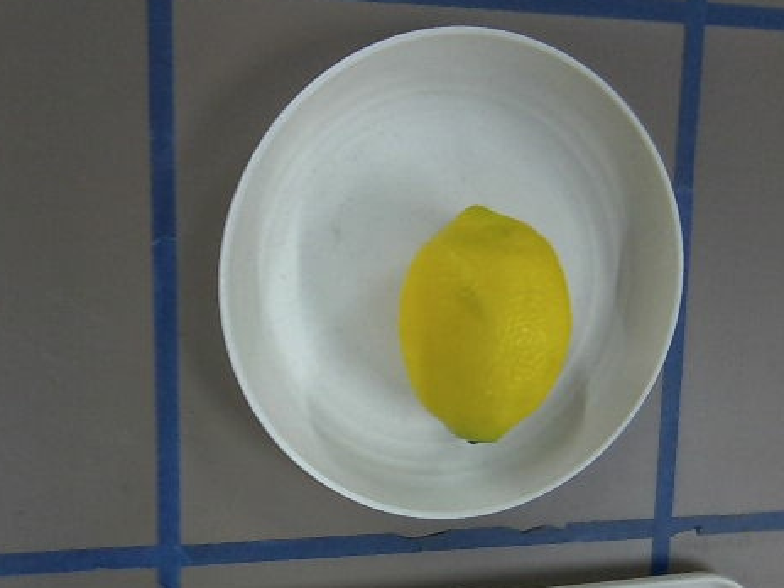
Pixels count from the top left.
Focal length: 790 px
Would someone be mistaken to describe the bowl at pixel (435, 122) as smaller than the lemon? yes
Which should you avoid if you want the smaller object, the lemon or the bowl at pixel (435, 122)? the bowl
